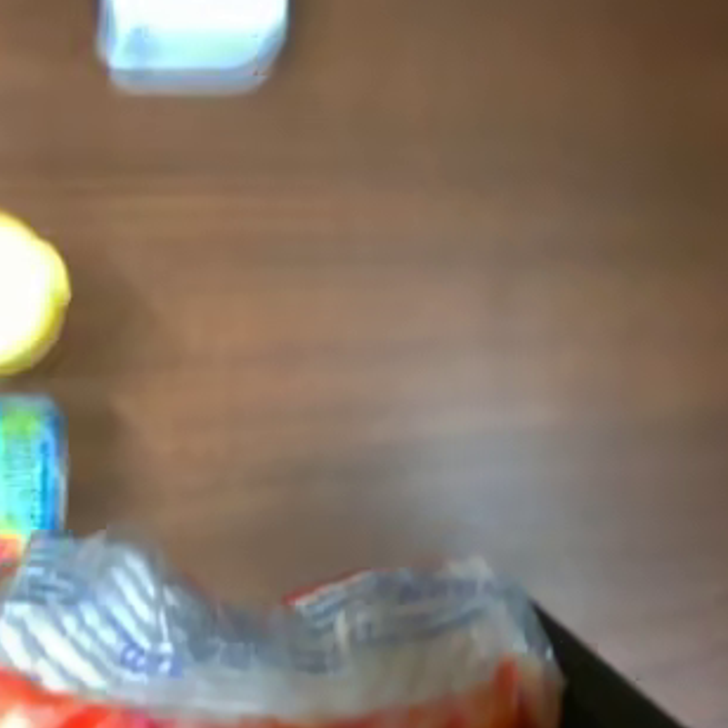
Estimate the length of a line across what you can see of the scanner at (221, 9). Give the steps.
Real size ~ 9.4 cm
Opposite edges: (98, 9), (289, 9)
Size in pixels = 289 - 98 = 191 px
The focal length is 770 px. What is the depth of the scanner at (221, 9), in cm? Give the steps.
Depth = focal length * real size / size in pixels = 770 * 9.4 / 191 = 37.9 cm
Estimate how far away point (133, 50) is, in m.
0.391
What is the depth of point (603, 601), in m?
0.472
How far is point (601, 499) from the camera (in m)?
0.480
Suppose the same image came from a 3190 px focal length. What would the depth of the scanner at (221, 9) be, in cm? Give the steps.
Depth = focal length * real size / size in pixels = 3190 * 9.4 / 191 = 157.0 cm
